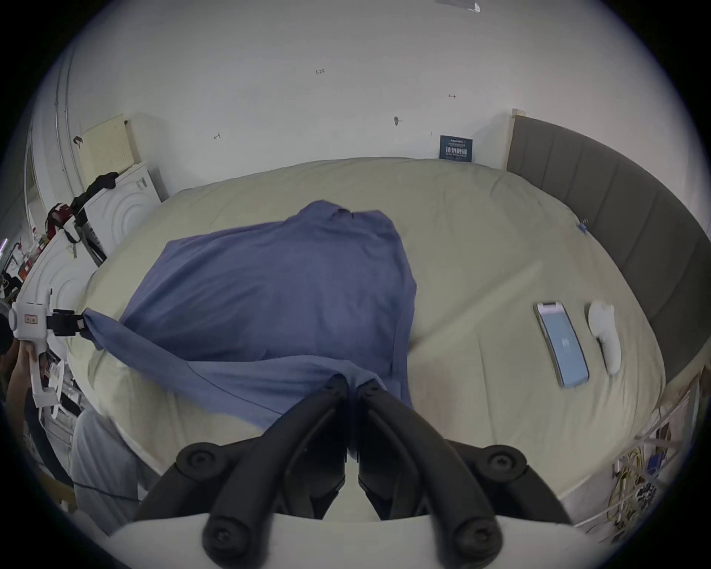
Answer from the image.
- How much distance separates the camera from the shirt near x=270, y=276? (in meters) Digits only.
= 0.332
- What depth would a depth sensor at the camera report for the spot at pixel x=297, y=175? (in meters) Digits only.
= 0.727
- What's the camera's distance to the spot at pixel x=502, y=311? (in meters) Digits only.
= 0.257
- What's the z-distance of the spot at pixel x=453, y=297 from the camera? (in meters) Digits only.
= 0.282
